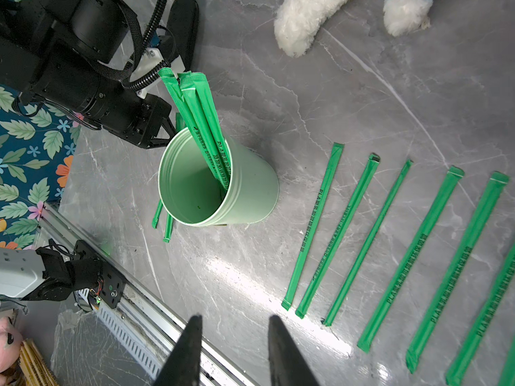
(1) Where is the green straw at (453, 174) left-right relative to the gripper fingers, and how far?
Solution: 0.261 metres to the right, roughly.
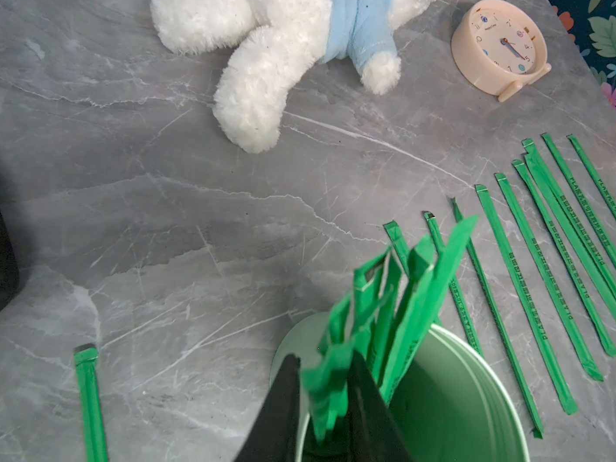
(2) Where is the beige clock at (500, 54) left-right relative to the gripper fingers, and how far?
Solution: 0.232 metres to the right, roughly.
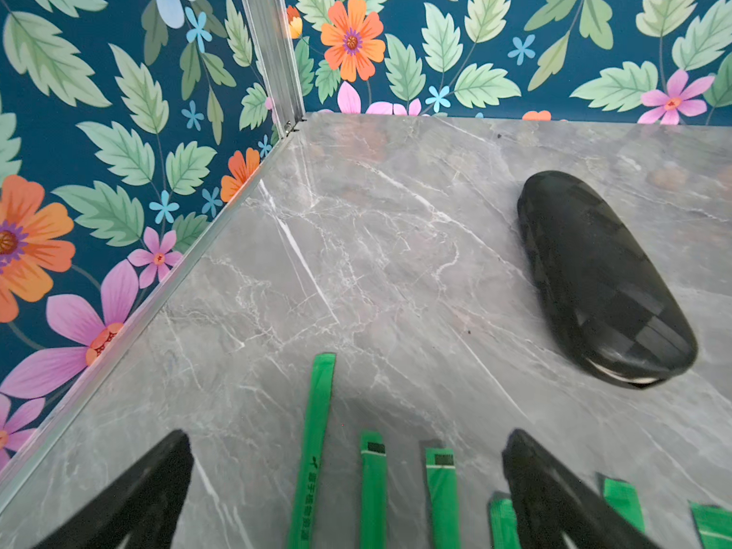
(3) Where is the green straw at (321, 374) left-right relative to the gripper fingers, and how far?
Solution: 0.020 metres to the left, roughly.
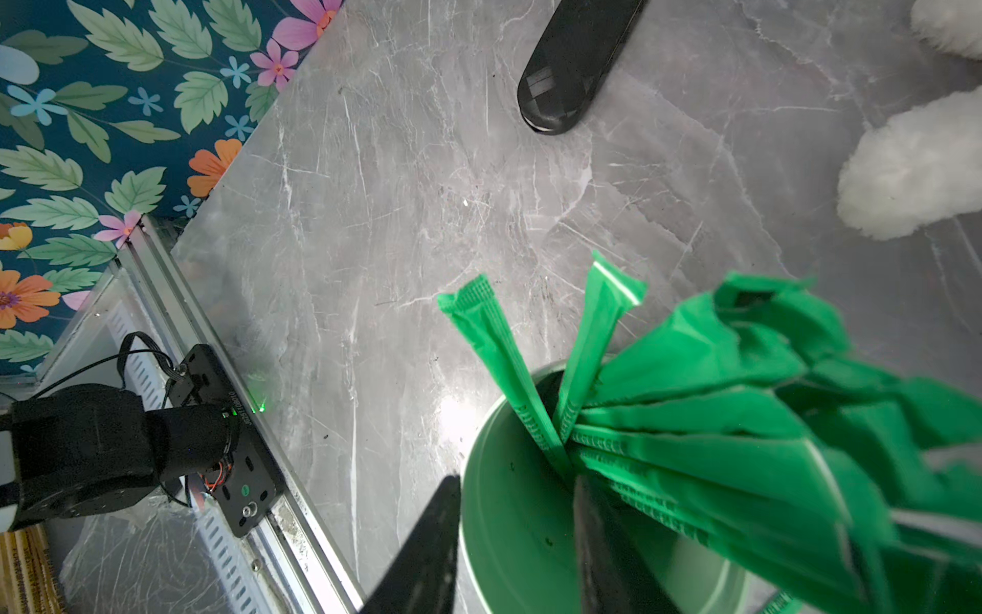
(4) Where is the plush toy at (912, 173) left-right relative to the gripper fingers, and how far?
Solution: 0.222 metres to the right, roughly.
